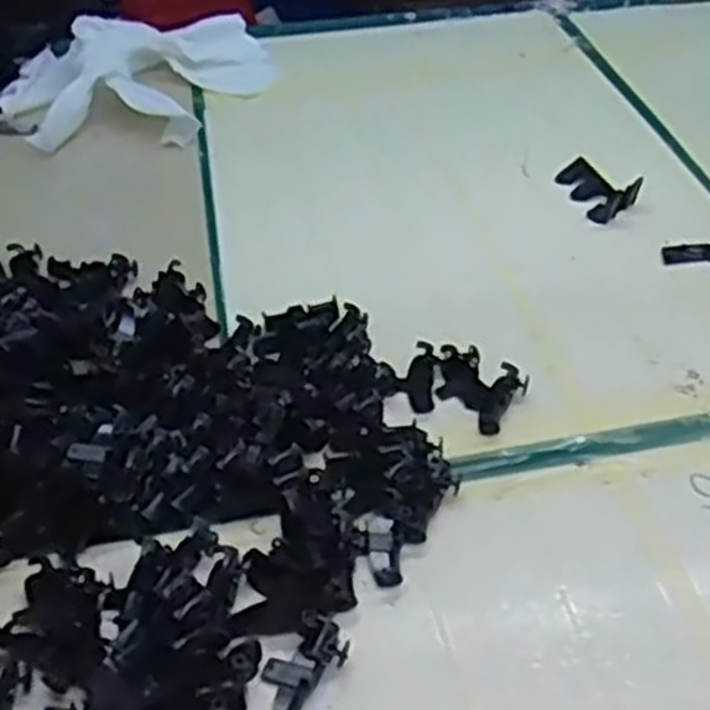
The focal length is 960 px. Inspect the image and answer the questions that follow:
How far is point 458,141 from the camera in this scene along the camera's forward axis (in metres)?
0.677

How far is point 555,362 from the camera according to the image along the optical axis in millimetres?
496

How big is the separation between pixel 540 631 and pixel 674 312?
22.7cm

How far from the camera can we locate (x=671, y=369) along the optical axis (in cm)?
48.8

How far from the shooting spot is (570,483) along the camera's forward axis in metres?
0.431

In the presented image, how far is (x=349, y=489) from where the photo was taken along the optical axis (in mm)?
424

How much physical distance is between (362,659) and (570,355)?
0.677 feet

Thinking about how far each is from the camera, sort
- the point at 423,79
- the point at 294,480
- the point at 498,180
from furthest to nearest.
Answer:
the point at 423,79, the point at 498,180, the point at 294,480

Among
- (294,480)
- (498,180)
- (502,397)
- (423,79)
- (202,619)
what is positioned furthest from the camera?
(423,79)

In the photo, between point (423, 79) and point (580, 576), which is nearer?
point (580, 576)

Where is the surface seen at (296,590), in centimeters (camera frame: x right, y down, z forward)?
(-2.3, 9.5, 38.7)

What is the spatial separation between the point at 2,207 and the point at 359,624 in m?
0.403

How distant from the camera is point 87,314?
1.713ft

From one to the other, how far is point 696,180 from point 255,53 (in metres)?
0.391

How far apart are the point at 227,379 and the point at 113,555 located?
112 mm

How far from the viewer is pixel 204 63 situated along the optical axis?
800 mm

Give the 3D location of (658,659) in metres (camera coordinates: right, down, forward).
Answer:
(0.116, 0.116, 0.359)

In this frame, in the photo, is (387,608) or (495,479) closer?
(387,608)

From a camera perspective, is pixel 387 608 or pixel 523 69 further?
pixel 523 69

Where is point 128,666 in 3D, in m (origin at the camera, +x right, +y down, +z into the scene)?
(-0.083, 0.114, 0.359)

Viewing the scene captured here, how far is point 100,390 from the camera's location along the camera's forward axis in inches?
18.92

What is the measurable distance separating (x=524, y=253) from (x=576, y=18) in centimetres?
42.7

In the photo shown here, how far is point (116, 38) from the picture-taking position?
76.7cm
